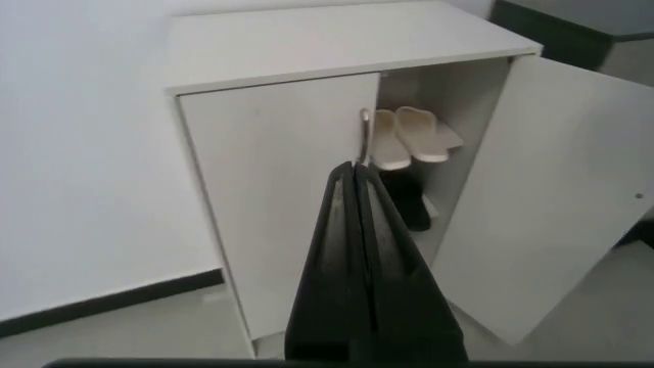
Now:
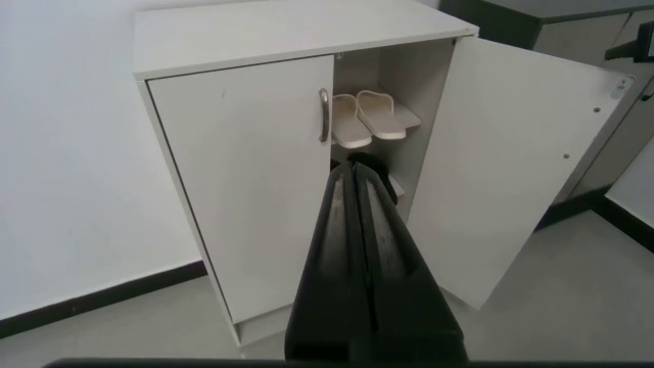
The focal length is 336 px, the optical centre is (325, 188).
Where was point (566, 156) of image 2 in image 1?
[639, 196]
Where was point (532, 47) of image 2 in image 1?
[600, 67]
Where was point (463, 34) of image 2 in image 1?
[524, 52]
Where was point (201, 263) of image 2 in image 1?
[220, 270]
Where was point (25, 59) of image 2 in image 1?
[56, 61]
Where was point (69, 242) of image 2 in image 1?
[91, 244]
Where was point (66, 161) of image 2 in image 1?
[92, 163]
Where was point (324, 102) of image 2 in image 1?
[365, 122]
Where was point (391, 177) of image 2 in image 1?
[426, 197]
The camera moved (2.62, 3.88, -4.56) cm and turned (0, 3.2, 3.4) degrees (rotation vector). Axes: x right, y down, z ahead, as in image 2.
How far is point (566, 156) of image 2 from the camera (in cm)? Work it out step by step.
In image 1: (639, 196)
Lens distortion: small
Corrected for the turn = (639, 196) rotated by (0, -3.2, -3.4) degrees = (605, 178)
Parallax in x = 605 - 566 = 39 px
Pixels from centre = 605 - 325 = 280 px
Depth = (focal length * move right - pixels from centre * move ahead) / parallax = (336 * 2.62 - 280 * (-4.56)) / 39 = (880.32 - (-1276.8)) / 39 = 2157.12 / 39 = 55.3 cm
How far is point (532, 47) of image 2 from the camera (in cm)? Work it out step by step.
In image 1: (600, 67)
Lens distortion: small
Corrected for the turn = (600, 67) rotated by (0, -3.2, -3.4) degrees = (563, 57)
Parallax in x = 563 - 532 = 31 px
Pixels from centre = 563 - 325 = 238 px
Depth = (focal length * move right - pixels from centre * move ahead) / parallax = (336 * 2.62 - 238 * (-4.56)) / 31 = (880.32 - (-1085.28)) / 31 = 1965.6 / 31 = 63.4 cm
